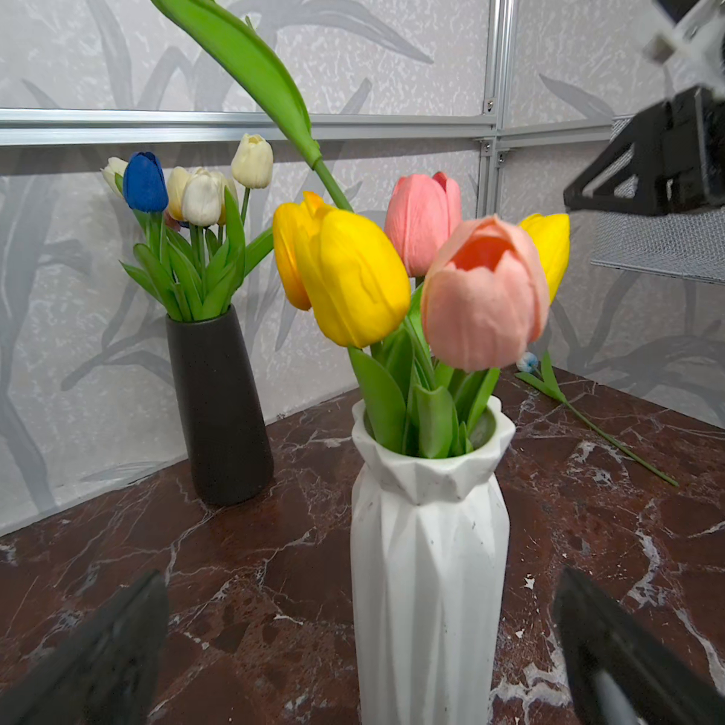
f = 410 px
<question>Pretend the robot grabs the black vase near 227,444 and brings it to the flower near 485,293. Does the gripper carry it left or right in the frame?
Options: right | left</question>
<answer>right</answer>
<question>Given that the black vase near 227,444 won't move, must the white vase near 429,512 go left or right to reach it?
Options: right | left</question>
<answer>left</answer>
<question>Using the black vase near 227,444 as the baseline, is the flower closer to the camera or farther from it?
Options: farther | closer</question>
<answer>closer</answer>
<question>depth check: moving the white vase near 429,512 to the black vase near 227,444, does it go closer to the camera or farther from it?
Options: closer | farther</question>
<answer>farther</answer>
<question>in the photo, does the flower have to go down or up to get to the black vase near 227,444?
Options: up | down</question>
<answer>down</answer>
